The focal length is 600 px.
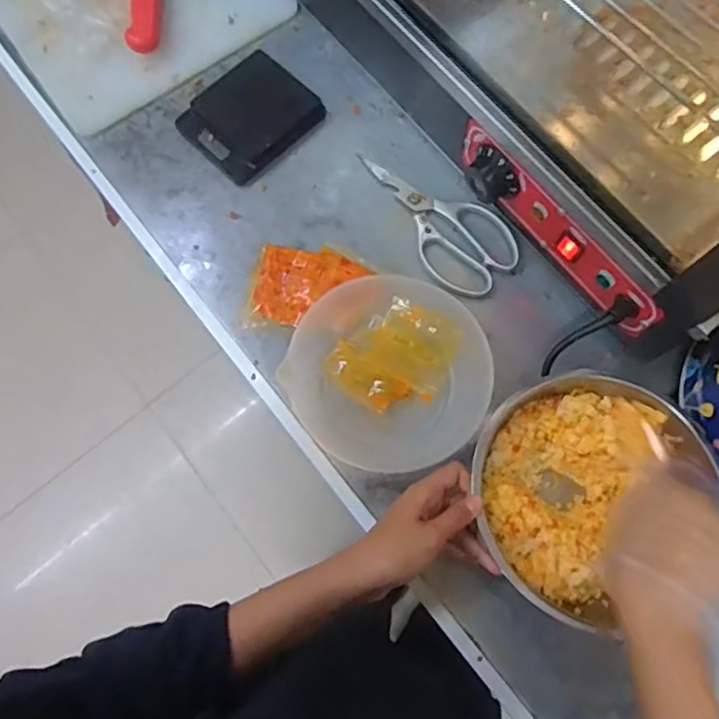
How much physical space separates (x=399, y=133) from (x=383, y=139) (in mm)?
19

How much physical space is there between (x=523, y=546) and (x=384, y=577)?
13.7cm

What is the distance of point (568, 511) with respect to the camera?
0.52m

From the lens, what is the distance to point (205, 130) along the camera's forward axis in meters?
0.63

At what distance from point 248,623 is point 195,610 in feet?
0.13

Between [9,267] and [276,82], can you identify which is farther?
[9,267]

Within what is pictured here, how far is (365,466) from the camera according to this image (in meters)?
0.53

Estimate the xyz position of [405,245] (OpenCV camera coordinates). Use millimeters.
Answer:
(47, -115, 603)

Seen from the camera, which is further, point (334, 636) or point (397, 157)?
point (397, 157)

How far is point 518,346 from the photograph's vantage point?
58.2cm

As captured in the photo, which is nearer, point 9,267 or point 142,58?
point 142,58

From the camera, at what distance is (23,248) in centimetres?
187.6

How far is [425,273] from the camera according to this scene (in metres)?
0.60

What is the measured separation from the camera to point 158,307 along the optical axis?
2.38m

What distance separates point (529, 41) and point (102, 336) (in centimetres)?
212.7

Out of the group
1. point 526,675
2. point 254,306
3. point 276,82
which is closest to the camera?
point 526,675

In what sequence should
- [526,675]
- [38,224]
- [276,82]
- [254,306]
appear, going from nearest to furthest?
1. [526,675]
2. [254,306]
3. [276,82]
4. [38,224]

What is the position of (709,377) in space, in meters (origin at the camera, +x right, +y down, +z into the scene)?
(0.290, 0.015, 0.499)

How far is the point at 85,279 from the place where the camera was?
216.2 cm

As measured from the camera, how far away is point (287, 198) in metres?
0.61

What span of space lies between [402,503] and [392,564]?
4.7cm

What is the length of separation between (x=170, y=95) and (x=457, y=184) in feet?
1.08

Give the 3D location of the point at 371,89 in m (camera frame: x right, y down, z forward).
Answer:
(0.013, -0.296, 0.659)
